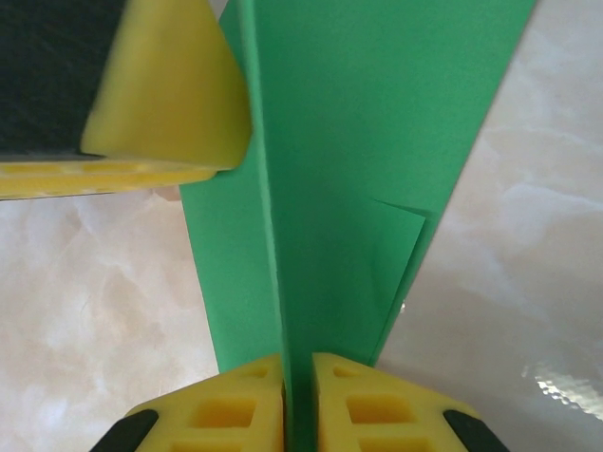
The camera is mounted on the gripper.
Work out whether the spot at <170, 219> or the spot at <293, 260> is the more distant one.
The spot at <170, 219>.
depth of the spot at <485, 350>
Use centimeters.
Around 8.2 cm.
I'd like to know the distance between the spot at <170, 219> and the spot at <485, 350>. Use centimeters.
Around 9.7 cm.
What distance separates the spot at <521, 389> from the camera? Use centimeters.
Around 7.9 cm.
